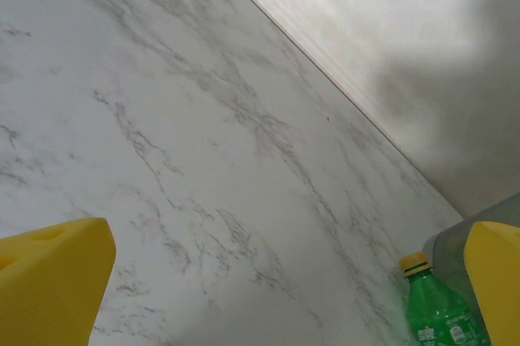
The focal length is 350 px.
If the camera had to face the bottle near (441, 319) squarely, which way would it rotate, left or right? Right.
Is the gripper's horizontal pixel coordinate larger or smaller than the bottle near (441, 319)'s, when x is measured from the right edge of the camera image? Larger.
